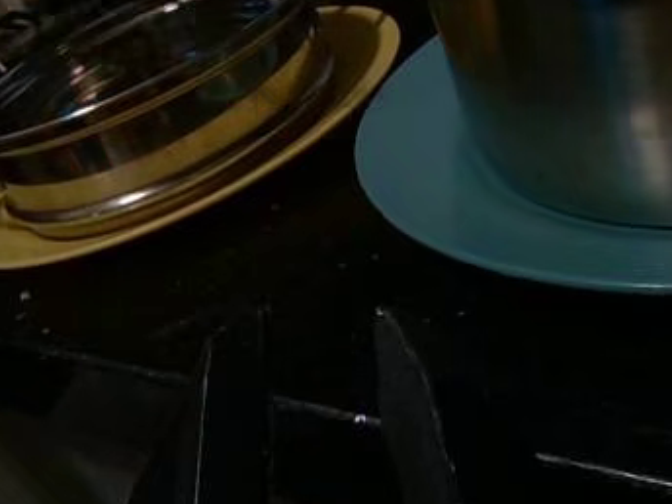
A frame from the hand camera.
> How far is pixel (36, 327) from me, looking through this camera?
approx. 25.9 cm
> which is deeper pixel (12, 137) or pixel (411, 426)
pixel (12, 137)
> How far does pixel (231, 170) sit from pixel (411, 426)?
approx. 20.4 cm
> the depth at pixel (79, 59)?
approx. 36.9 cm
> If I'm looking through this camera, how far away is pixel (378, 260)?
approx. 22.6 cm
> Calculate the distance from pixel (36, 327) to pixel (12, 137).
approx. 6.9 cm
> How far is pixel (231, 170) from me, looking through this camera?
approx. 27.6 cm
